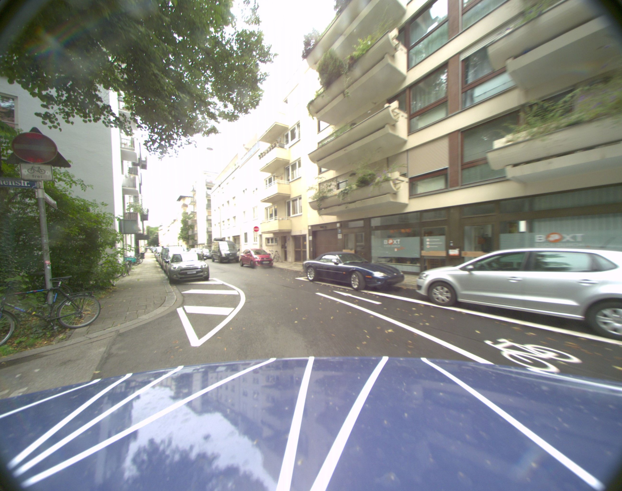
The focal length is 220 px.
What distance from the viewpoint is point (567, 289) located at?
367 cm

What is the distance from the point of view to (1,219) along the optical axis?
4145mm

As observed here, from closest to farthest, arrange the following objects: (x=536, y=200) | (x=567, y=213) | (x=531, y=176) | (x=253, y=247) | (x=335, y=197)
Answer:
(x=531, y=176) < (x=567, y=213) < (x=536, y=200) < (x=335, y=197) < (x=253, y=247)

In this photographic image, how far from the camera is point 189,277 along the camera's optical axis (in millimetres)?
9860

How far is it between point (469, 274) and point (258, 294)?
6123 millimetres

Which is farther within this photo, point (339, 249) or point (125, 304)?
point (339, 249)

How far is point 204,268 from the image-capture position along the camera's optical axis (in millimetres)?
10620

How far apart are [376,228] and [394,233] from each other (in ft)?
4.64

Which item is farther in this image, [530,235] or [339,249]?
[339,249]

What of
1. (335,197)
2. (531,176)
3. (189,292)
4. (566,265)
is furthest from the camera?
(335,197)

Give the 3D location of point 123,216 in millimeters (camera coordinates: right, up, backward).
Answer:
(-12986, 2169, -14998)

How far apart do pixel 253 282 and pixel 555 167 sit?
34.0ft

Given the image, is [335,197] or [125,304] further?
[335,197]

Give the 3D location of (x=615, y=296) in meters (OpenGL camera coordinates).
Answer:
(4.58, -0.73, -3.30)

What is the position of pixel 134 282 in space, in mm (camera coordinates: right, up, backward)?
(-8735, -1683, -10765)

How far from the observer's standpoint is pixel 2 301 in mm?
3644

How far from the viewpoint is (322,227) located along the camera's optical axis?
14.5m

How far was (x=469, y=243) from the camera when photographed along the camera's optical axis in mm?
8434

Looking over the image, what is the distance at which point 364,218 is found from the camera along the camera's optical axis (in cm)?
1158

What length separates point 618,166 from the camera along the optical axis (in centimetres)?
461

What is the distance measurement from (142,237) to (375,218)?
32510 mm

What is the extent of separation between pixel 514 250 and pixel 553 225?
3.55 ft

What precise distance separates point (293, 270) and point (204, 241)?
45.1 metres
